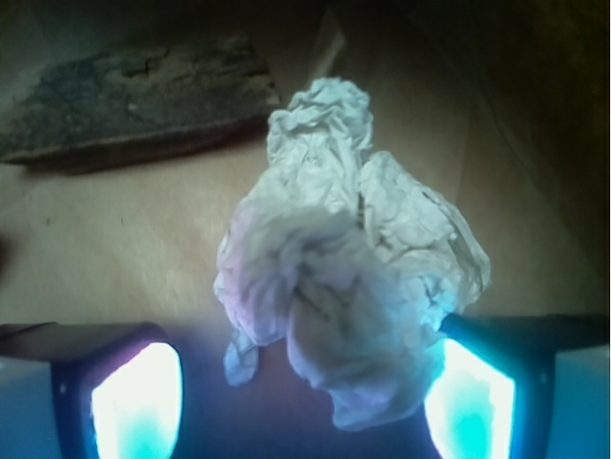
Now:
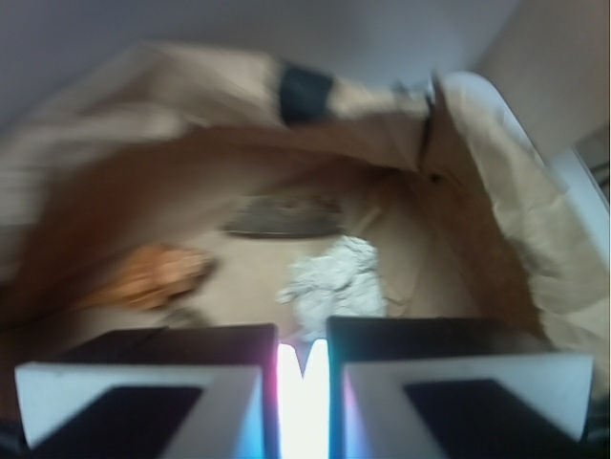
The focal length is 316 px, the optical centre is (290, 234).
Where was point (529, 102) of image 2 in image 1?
out of view
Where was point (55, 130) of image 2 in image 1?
out of view
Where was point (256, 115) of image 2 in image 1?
out of view
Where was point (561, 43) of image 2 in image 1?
out of view
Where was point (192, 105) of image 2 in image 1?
out of view
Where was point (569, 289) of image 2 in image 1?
out of view
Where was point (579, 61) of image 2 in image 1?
out of view
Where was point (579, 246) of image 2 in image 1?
out of view
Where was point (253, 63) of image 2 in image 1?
out of view
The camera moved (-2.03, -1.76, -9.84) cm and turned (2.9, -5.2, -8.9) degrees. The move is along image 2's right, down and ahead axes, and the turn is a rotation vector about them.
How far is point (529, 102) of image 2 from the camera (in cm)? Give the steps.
In image 1: out of view, so can't triangulate
Depth ≈ 18.0 cm
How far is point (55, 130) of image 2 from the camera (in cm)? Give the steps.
In image 1: out of view, so can't triangulate
Depth ≈ 10.2 cm
